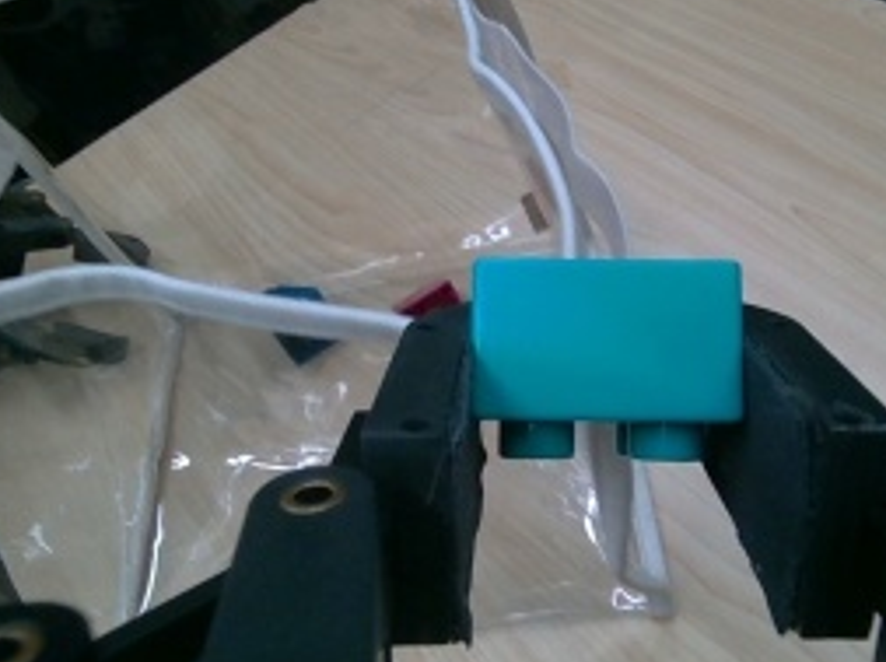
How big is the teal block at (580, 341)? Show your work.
Actual span ~ 3.2 cm
Endpoints: (474, 341), (740, 341)
Span in pixels = 740 - 474 = 266 px
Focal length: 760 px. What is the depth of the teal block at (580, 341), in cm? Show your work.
Distance from the camera = focal length * actual span / span in pixels = 760 * 3.2 / 266 = 9.1 cm
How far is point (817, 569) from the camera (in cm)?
7.5
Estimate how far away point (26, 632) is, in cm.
5.5
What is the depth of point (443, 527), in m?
0.07
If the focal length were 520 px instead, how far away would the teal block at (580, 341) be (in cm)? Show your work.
Distance from the camera = focal length * actual span / span in pixels = 520 * 3.2 / 266 = 6.3 cm
